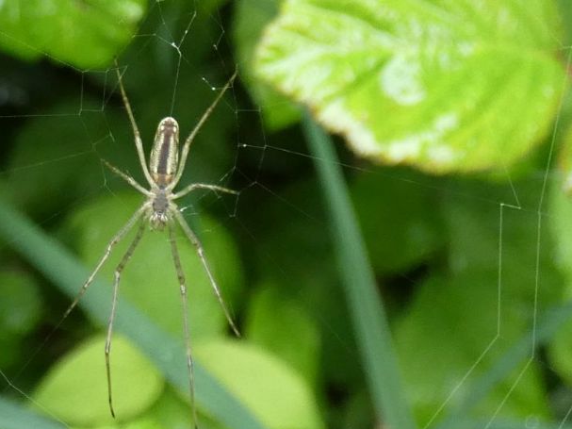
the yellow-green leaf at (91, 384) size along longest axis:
0.7 in.
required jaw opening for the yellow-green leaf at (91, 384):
0.4 in.
